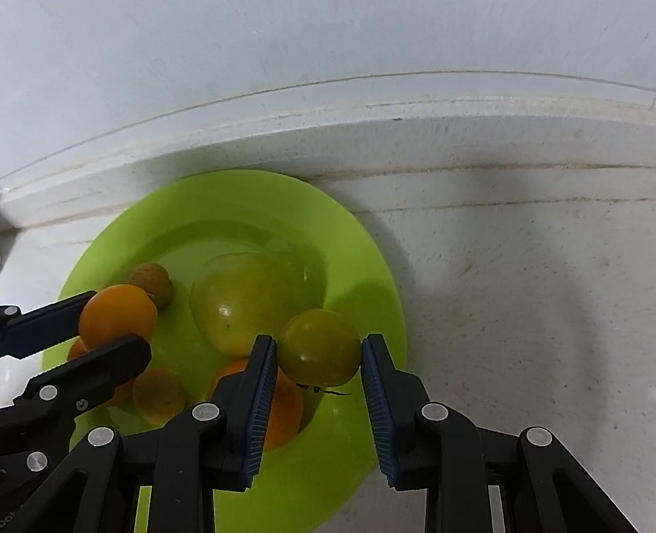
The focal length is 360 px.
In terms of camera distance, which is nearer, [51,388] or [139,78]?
[51,388]

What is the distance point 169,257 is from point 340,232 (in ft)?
0.358

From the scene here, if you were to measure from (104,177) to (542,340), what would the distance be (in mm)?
296

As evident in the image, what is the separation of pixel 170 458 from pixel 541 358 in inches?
6.42

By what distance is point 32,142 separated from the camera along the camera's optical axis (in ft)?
0.639

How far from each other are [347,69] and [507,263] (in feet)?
0.439

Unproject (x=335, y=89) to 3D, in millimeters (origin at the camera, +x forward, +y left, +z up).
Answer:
(178, -5, 96)

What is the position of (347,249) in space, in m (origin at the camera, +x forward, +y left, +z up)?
(0.173, -0.010, 0.008)

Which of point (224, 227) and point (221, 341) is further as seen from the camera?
point (224, 227)

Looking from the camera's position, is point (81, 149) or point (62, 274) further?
point (62, 274)

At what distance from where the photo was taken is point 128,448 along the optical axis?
65mm

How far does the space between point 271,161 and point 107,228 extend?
0.123 metres

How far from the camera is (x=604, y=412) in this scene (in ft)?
0.418

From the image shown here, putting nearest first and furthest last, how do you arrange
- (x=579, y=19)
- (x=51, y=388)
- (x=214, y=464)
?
(x=214, y=464) < (x=51, y=388) < (x=579, y=19)

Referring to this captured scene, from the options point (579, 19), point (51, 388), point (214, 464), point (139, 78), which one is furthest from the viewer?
point (139, 78)

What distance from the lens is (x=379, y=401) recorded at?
8.5cm

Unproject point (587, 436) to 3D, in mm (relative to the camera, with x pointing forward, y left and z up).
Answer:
(125, -126, -84)

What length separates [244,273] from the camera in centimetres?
14.1

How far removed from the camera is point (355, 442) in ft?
0.432

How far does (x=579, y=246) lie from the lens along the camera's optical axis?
17.1 centimetres

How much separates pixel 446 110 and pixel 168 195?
0.588 ft

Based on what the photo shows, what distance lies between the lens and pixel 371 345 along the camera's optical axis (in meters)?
0.110

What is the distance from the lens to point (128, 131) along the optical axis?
199mm
